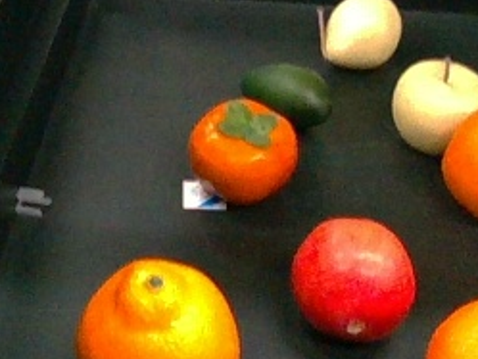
**Question:** What gripper opening do I need for the red fruit? Answer in inches. Number only.
**Answer:** 3.3

**Question:** Please tell me the depth of the red fruit as seen from the camera. Answer in inches. Number only.
**Answer:** 19.3

